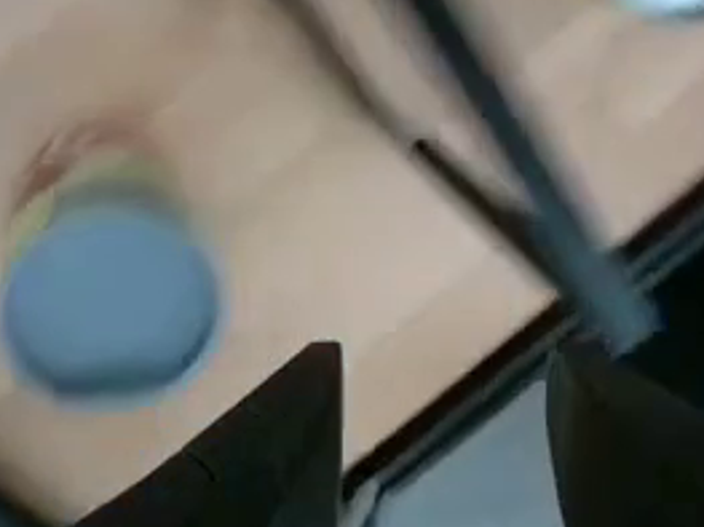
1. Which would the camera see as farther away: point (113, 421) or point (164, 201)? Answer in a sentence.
I think point (113, 421).
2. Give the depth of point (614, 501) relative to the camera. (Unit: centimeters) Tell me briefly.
Close to 8.4cm.
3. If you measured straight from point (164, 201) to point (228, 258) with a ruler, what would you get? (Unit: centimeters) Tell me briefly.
~7.1cm
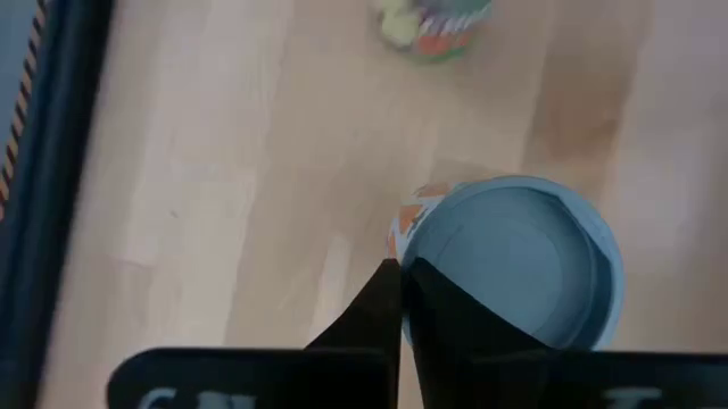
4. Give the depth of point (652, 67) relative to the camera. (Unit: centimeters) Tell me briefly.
Close to 19.5cm.
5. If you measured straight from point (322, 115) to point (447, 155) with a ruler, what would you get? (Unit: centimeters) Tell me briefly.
~7.2cm
